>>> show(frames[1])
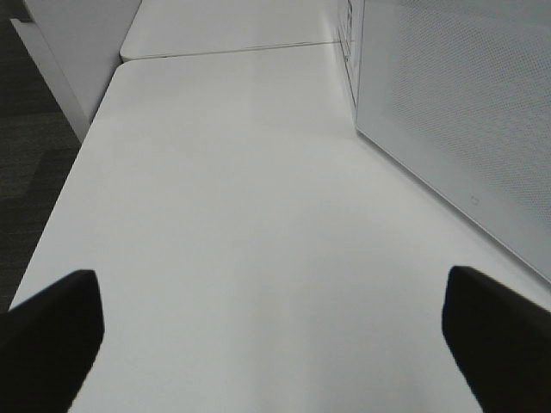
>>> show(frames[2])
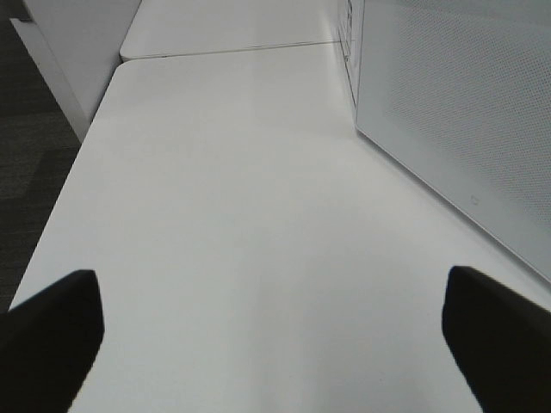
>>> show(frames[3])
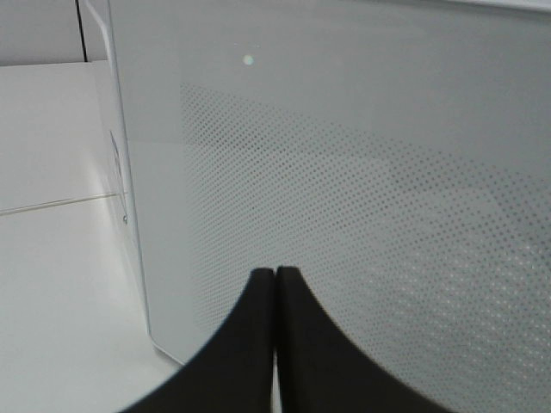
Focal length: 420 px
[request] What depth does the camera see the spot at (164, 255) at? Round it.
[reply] around 10 inches
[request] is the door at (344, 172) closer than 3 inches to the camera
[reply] no
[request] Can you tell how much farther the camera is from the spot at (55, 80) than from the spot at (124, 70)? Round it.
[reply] around 26 inches
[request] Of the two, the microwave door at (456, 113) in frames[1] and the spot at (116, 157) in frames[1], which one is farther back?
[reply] the spot at (116, 157) in frames[1]
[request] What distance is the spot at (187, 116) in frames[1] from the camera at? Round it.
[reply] around 23 inches
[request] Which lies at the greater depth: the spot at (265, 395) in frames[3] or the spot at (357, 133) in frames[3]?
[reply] the spot at (357, 133) in frames[3]
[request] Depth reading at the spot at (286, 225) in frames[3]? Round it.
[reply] around 7 inches
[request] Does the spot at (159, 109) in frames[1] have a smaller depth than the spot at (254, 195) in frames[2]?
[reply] no
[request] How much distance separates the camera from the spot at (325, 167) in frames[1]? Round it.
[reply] around 20 inches
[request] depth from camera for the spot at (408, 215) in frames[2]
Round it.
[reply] around 17 inches
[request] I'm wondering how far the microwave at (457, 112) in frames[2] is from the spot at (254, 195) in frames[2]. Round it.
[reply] around 9 inches
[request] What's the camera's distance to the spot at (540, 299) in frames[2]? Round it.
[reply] around 14 inches
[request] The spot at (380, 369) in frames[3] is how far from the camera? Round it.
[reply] around 3 inches
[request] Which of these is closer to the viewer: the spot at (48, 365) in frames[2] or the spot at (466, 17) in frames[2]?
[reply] the spot at (48, 365) in frames[2]
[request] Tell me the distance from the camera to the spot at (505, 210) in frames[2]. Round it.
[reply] around 15 inches
